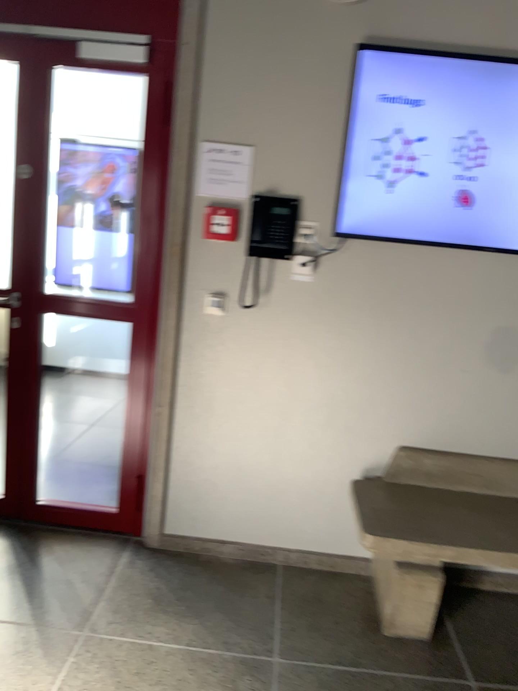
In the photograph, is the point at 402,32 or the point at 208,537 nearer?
the point at 402,32

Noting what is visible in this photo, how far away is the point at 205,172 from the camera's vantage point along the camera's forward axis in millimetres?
2402

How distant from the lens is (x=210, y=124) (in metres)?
2.37

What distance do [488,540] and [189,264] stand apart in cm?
159

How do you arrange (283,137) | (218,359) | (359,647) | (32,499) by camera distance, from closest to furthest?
1. (359,647)
2. (283,137)
3. (218,359)
4. (32,499)

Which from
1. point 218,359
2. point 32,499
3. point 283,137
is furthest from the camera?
point 32,499

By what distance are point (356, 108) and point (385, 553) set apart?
5.52 ft

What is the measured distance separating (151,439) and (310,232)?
1.15 meters

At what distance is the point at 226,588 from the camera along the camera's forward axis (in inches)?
94.9

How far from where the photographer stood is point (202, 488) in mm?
2645

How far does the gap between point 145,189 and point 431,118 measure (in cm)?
120

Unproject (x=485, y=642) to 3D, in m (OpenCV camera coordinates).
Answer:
(0.87, 1.15, 2.23)

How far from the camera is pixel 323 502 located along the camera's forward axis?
2.62 meters

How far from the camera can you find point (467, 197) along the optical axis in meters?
2.30

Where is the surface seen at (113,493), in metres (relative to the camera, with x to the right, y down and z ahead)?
(-0.78, 0.80, 3.08)

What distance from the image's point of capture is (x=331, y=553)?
267cm

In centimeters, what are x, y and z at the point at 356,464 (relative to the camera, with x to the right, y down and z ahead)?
(43, 54, 258)

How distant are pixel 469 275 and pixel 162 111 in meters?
1.45

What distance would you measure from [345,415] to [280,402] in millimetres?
290

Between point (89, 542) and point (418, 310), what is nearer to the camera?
point (418, 310)

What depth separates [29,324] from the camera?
2604mm

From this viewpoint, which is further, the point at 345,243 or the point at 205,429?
the point at 205,429

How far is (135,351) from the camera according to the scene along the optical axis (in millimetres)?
2609
